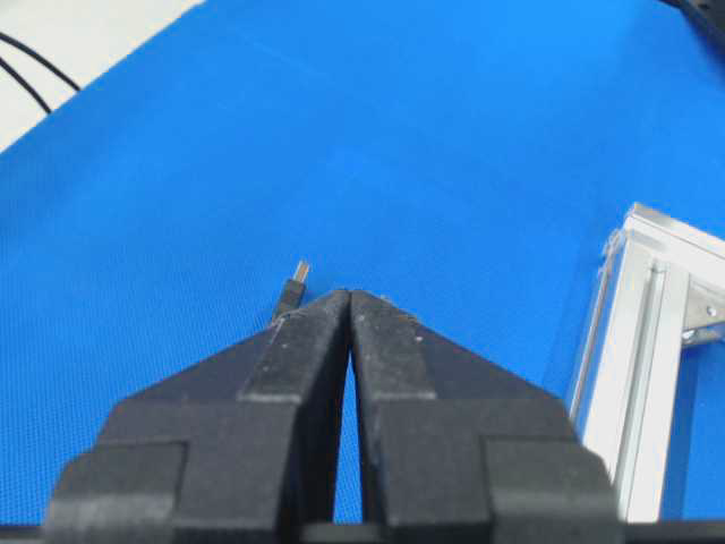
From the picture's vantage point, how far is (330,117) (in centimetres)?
35.1

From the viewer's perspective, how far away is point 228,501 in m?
0.066

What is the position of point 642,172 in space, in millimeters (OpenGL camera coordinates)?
(141, 54, -365)

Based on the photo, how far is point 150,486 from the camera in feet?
0.219

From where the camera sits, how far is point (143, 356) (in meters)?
0.254

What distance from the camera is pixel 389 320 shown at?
0.407 feet

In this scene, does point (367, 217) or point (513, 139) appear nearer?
point (367, 217)

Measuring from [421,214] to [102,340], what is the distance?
0.469 ft

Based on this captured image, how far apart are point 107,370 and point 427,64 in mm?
236

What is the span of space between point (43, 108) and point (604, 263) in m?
0.249

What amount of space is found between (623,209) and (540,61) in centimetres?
11.3

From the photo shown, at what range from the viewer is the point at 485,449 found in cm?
7.3

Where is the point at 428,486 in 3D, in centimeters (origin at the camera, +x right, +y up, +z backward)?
(0.7, -1.9, -6.9)

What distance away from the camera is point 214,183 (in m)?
0.311

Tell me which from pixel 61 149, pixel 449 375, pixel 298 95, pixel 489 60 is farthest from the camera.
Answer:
pixel 489 60

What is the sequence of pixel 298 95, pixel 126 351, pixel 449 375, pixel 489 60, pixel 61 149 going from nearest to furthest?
pixel 449 375 → pixel 126 351 → pixel 61 149 → pixel 298 95 → pixel 489 60

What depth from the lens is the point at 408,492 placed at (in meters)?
0.068

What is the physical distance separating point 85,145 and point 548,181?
20.9 centimetres

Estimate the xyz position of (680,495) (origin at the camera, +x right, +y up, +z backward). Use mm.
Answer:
(114, -76, -261)

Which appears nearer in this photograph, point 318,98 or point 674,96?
point 318,98

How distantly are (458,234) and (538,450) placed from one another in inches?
9.82

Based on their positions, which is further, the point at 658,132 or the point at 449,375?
the point at 658,132

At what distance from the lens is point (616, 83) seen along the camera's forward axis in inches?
16.19
